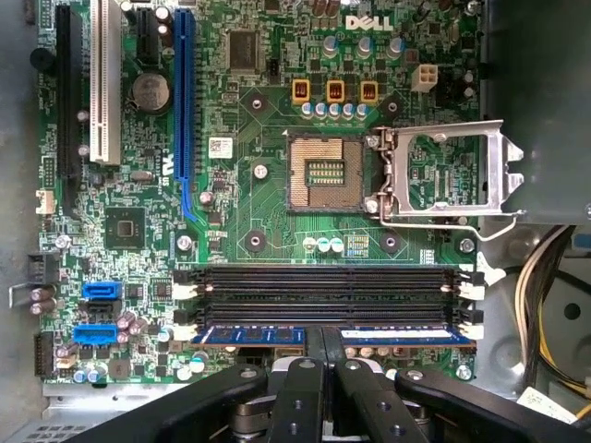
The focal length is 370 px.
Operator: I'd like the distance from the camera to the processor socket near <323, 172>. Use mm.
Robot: The camera is 202 mm from the processor socket near <323, 172>.
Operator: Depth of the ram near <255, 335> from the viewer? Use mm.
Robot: It's 188 mm away.
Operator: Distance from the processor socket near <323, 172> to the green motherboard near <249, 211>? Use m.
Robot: I get 0.046 m.
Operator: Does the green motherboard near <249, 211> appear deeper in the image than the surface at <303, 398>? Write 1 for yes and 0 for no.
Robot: 1
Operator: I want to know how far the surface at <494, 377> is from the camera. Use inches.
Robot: Its depth is about 8.6 in.
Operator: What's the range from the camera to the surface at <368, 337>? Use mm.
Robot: That's 177 mm.
